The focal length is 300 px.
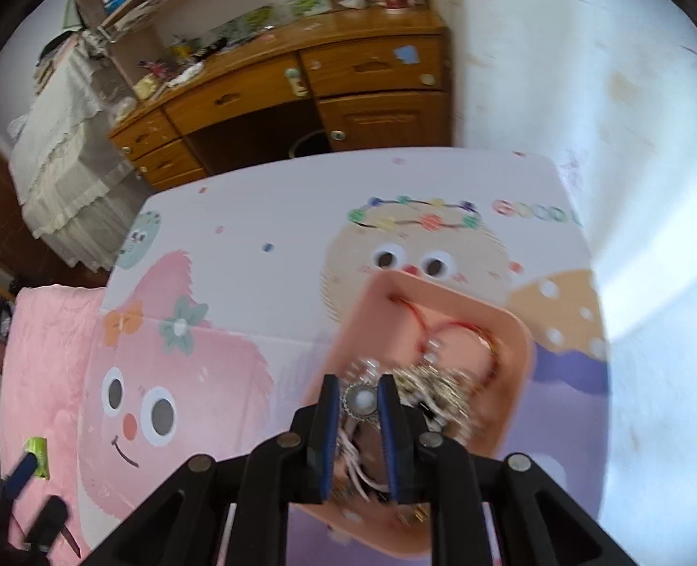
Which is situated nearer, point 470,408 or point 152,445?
point 470,408

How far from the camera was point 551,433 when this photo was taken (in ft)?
0.544

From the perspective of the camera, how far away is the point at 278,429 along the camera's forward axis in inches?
8.63

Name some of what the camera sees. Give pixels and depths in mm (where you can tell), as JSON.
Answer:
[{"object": "cartoon-print table", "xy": [261, 293], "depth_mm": 286}, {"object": "round pearl brooch", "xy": [360, 399], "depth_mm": 122}, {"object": "peach-pink tray", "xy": [515, 341], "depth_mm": 181}, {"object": "red cord bracelet", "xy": [457, 329]}]

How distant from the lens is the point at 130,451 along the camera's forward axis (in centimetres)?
23.7

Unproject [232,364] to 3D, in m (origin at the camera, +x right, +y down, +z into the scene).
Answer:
(-0.111, 0.076, 0.257)

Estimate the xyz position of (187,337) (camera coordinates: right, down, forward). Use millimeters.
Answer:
(-179, 57, 285)

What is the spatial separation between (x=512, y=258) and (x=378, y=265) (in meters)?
0.127

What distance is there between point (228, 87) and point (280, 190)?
0.582m

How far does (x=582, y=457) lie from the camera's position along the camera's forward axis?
0.147 meters

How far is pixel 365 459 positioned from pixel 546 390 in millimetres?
152

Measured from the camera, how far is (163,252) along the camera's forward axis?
0.363 metres

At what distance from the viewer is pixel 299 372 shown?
239 millimetres

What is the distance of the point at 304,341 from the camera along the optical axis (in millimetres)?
252

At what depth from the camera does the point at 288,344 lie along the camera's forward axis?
254 millimetres

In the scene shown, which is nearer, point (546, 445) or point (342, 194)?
point (546, 445)

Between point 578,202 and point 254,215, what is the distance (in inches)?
14.87

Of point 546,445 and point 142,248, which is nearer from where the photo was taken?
point 546,445
